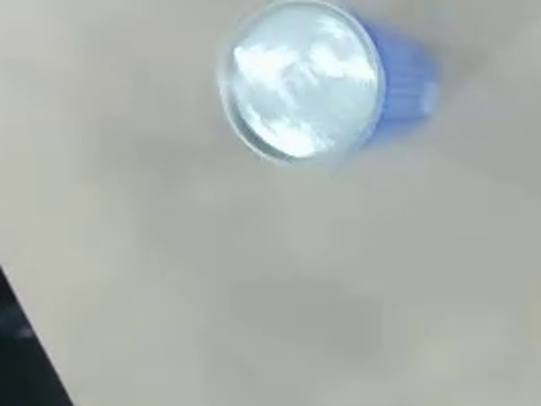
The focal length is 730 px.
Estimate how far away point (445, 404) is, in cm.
36.1
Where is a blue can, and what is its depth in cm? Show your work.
Pixel: (319, 81)
Endpoints: (329, 1), (329, 158)
Size in pixels = 158 - 1 = 157 px
Real size ~ 4.6 cm
Distance from the camera = focal length * real size / size in pixels = 730 * 4.6 / 157 = 21.4 cm
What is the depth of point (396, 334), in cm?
36.2
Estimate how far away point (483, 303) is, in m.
0.344
